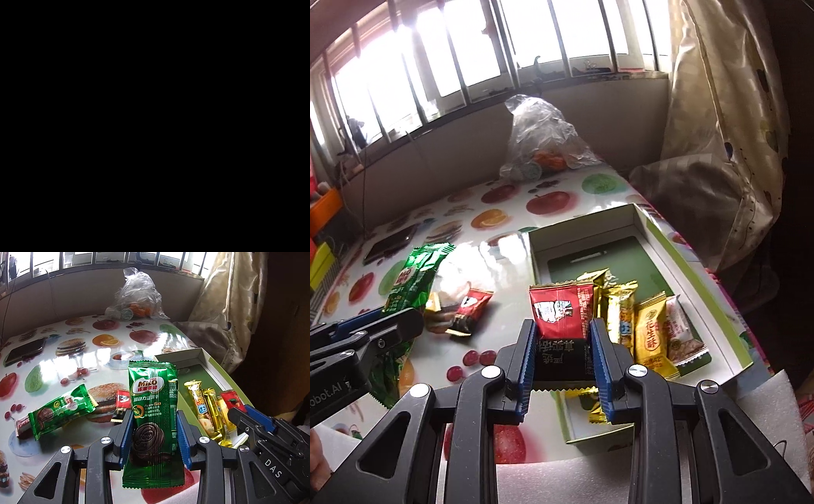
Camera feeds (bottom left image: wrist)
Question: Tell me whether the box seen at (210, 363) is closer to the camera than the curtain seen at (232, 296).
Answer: yes

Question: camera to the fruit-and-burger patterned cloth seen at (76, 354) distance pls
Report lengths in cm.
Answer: 30.8cm

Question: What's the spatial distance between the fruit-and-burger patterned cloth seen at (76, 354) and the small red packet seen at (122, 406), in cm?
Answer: 20.1cm

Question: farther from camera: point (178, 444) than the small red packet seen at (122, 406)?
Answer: no

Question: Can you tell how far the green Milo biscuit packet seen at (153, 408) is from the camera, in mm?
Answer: 114mm

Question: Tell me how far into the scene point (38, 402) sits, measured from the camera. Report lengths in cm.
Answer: 19.9cm

